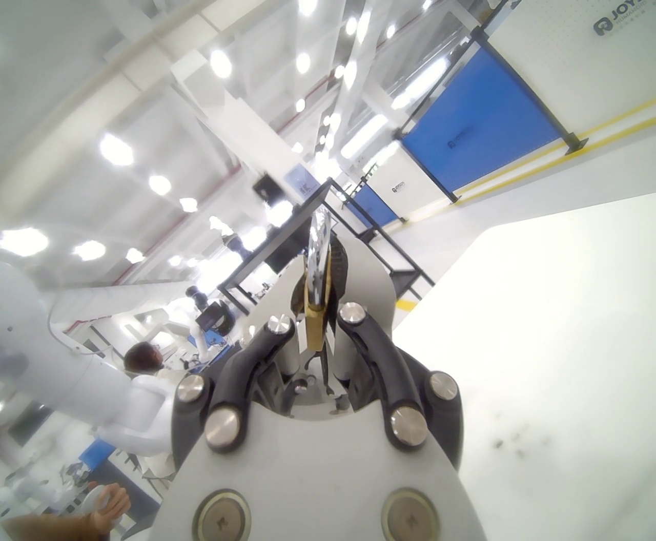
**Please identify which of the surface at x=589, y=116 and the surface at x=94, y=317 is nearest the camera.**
the surface at x=589, y=116

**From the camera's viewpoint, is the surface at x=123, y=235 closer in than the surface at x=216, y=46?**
nope

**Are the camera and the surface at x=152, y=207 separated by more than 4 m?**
yep

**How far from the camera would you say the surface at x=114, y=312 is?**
approx. 5.30 m

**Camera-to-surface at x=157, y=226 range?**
approx. 5.31 m

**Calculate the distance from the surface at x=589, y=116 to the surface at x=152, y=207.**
approx. 6.23 m

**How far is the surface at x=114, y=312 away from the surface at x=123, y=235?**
approx. 1.89 m

